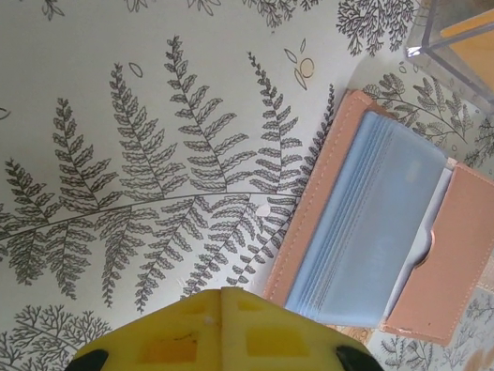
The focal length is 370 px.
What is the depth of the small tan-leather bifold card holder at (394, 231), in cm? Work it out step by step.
Physical size ≈ 9.5 cm
Edges: (371, 327), (445, 154)
Size in the image = √((445 − 371)² + (327 − 154)²) = 188 px
Depth = focal length × physical size ÷ size in the image = 370 × 9.5 ÷ 188 = 18.7 cm
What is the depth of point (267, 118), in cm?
13.7
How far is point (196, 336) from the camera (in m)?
0.070
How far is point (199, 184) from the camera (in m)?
0.129
